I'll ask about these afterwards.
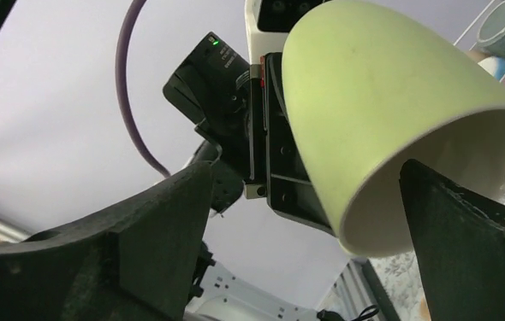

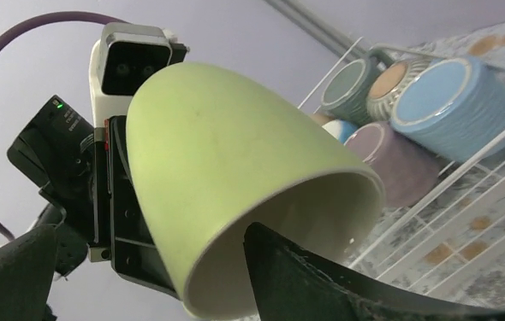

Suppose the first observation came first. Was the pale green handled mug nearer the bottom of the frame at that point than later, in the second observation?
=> No.
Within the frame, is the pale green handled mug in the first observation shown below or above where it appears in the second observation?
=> Above.
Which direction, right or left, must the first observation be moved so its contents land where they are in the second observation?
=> Left.
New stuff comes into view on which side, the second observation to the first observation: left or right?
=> Left.
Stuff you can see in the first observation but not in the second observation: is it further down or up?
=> Down.
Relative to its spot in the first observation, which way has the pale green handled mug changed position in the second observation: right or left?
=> Left.
